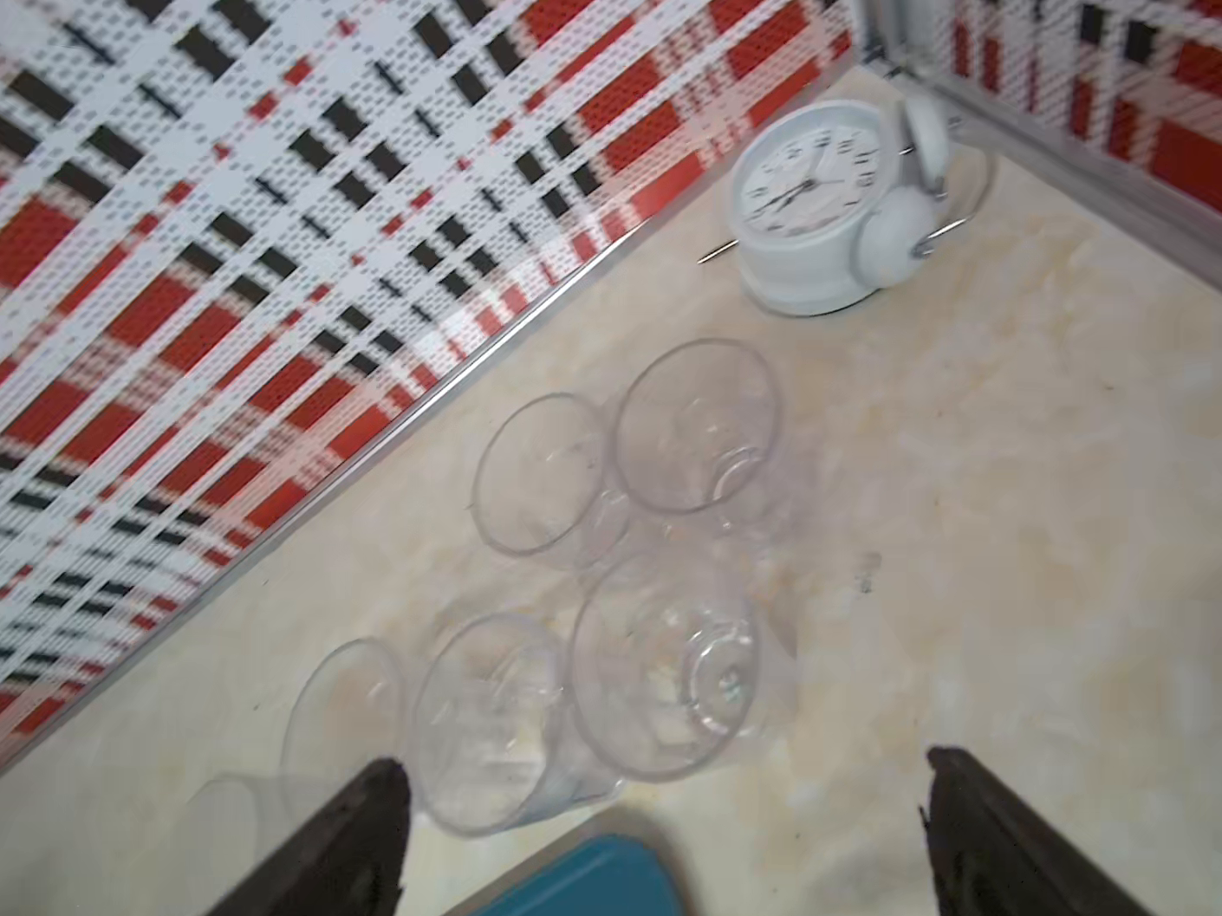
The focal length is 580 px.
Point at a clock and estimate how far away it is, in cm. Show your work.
Location: (833, 209)
Opposite edges: (729, 214), (943, 199)
Apparent span = √((943 − 729)² + (214 − 199)²) = 215 px
Real span ≈ 11.9 cm
Depth = focal length × real span / apparent span = 580 × 11.9 / 215 = 32.1 cm
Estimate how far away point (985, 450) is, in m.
0.290
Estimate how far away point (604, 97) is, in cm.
44.4
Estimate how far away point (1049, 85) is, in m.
0.381
